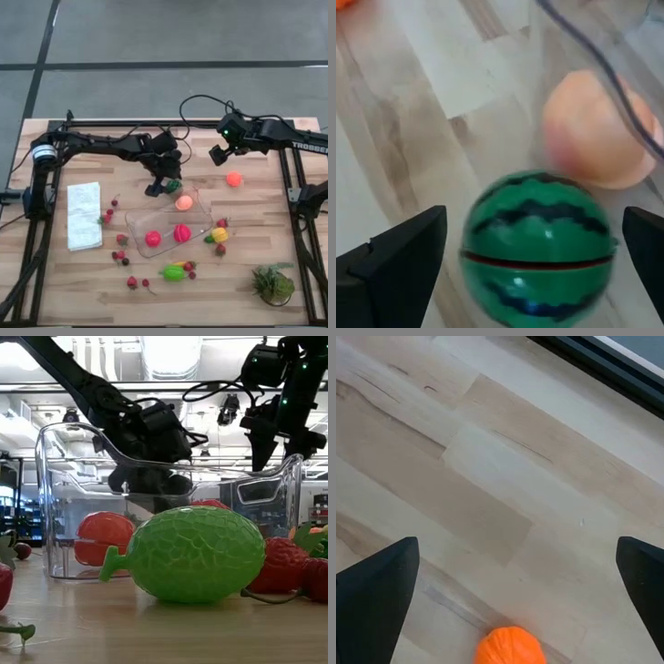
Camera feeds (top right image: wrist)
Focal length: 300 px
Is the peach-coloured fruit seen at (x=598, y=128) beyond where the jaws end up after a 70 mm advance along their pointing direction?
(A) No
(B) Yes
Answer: A
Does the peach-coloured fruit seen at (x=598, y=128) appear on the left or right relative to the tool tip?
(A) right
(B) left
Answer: A
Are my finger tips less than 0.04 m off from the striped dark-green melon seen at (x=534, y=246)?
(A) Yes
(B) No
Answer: A
